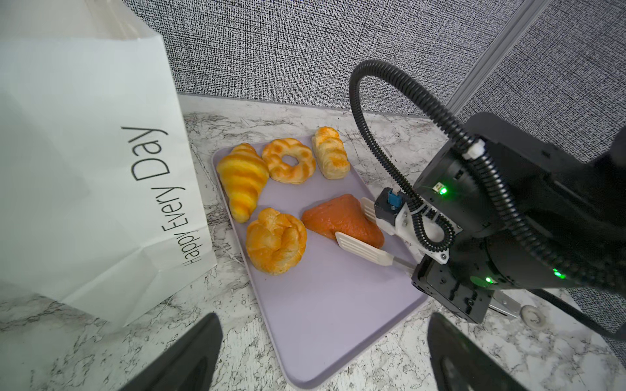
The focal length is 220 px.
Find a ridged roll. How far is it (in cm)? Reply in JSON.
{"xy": [330, 152], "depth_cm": 43.0}
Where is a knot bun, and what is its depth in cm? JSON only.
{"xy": [276, 240], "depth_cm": 29.8}
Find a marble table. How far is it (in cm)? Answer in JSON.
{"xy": [67, 338], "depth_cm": 23.0}
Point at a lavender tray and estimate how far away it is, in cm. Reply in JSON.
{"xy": [321, 305], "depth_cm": 31.5}
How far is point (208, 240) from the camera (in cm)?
24.7
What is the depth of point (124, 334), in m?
0.243
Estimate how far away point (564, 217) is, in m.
0.135
